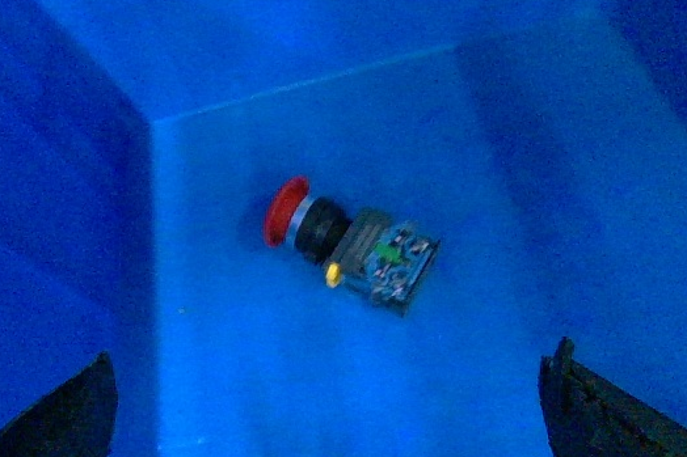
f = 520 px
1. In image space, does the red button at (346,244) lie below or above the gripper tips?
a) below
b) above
b
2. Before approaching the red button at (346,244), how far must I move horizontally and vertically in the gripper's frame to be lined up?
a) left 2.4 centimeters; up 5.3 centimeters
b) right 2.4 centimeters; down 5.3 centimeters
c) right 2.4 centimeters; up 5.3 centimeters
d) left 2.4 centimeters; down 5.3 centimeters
b
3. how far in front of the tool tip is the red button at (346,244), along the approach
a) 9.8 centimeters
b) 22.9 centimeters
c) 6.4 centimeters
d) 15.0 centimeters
d
